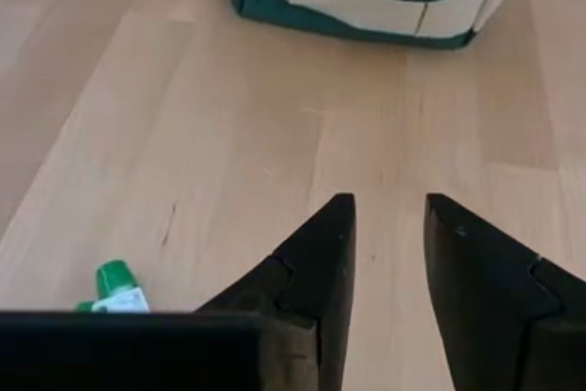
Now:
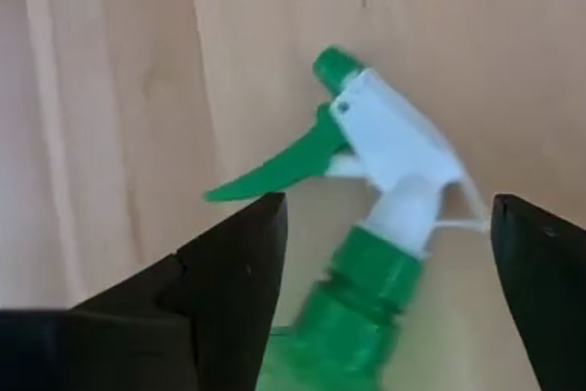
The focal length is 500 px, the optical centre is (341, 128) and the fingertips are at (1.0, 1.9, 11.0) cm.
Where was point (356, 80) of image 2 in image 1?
[125, 293]
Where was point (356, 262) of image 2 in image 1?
out of view
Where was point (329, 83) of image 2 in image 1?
[102, 287]
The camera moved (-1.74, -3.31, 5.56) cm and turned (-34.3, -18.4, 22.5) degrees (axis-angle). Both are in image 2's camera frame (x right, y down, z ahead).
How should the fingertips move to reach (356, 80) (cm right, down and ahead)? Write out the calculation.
In image 1: (125, 293)
Lens distortion: small
Without the rotation = (125, 293) rotated by (34.3, 18.4, -22.5) degrees = (316, 22)
Parallax in y = 22 - 80 = -58 px
Pixels from centre = 22 - 128 = -106 px
Depth = (focal length * move down - pixels from centre * move ahead) / parallax = (500 * (-3.31) - (-106) * 5.56) / (-58) = (-1655 - (-589.36)) / (-58) = -1065.64 / (-58) = 18.4 cm
Right of the camera = (x - centre x) * depth / focal length = (356 - 341) * 18.4 / 500 = 0.6 cm
Down from the camera = (y - centre y) * depth / focal length = (80 - 128) * 18.4 / 500 = -1.8 cm
From the fingertips = (right, down, depth) - fingertips = (0.6, -1.8, 18.4) - (1.0, 1.9, 11.0) = (-0.4, -3.7, 7.4) cm
Is that point where the fingertips would close? no
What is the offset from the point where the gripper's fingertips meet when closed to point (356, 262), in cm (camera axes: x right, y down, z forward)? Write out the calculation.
In image 1: out of view, so can't triangulate
Estimated depth ≈ 15.6 cm
Right of the camera = (x - centre x) * depth / focal length = (356 - 341) * 15.6 / 500 = 0.5 cm
Down from the camera = (y - centre y) * depth / focal length = (262 - 128) * 15.6 / 500 = 4.2 cm
From the fingertips = (right, down, depth) - fingertips = (0.5, 4.2, 15.6) - (1.0, 1.9, 11.0) = (-0.5, 2.3, 4.6) cm
Is that point where the fingertips would close? no
